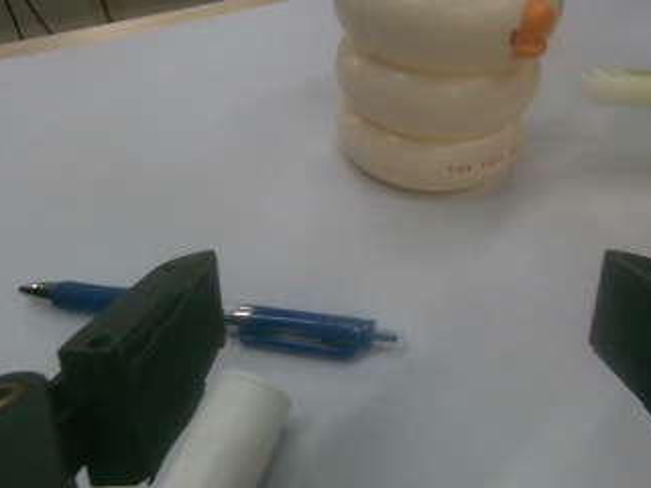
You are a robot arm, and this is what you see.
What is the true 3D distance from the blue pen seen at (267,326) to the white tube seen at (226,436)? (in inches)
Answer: 1.9 in
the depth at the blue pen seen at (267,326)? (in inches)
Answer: 6.5 in
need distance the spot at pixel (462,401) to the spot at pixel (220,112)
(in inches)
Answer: 9.1 in
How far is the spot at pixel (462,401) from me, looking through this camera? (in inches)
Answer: 5.9 in
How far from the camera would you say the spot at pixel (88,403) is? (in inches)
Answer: 2.5 in
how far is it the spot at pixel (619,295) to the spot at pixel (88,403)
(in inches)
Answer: 3.6 in
